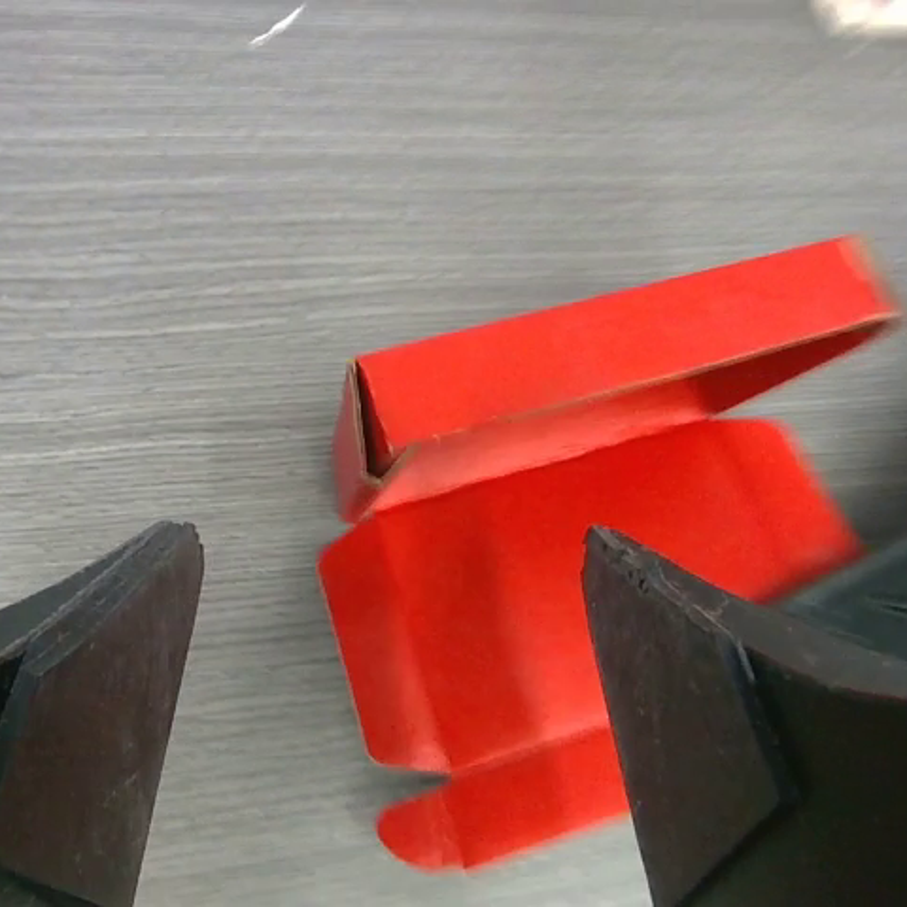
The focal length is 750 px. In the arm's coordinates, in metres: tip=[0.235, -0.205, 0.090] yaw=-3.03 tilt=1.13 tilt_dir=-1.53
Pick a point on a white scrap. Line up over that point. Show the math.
White scrap: at (282, 27)
Spot straight below the gripper: (353, 579)
Error right in the image ≈ -0.029 m
Error up in the image ≈ 0.190 m
Image right, in the arm's axes = (cos(yaw), sin(yaw)) = (cos(-3.03), sin(-3.03)) = (-0.994, -0.111)
Image up, in the arm's axes = (-sin(yaw), cos(yaw)) = (0.111, -0.994)
Move = error right × image right + error up × image up = -0.029 × (-0.994, -0.111) + 0.190 × (0.111, -0.994) = (0.050, -0.186) m
Goal = tip + move = (0.235, -0.205) + (0.050, -0.186) = (0.285, -0.391) m
Distance to move = √(0.050² + (-0.186)²) = 0.193 m
Lined up before moving (within 0.02 m)? 0.193 ≥ 0.02, so no
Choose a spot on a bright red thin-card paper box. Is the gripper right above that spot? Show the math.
Bright red thin-card paper box: at (471, 641)
Spot straight below the gripper: (353, 579)
Error right in the image ≈ 0.034 m
Error up in the image ≈ -0.018 m
Image right, in the arm's axes = (cos(yaw), sin(yaw)) = (cos(-3.03), sin(-3.03)) = (-0.994, -0.111)
Image up, in the arm's axes = (-sin(yaw), cos(yaw)) = (0.111, -0.994)
Move = error right × image right + error up × image up = 0.034 × (-0.994, -0.111) + (-0.018) × (0.111, -0.994) = (-0.036, 0.014) m
Goal = tip + move = (0.235, -0.205) + (-0.036, 0.014) = (0.199, -0.191) m
Distance to move = √((-0.036)² + 0.014²) = 0.039 m
Lined up (within 0.02 m)? 0.039 ≥ 0.02, so no
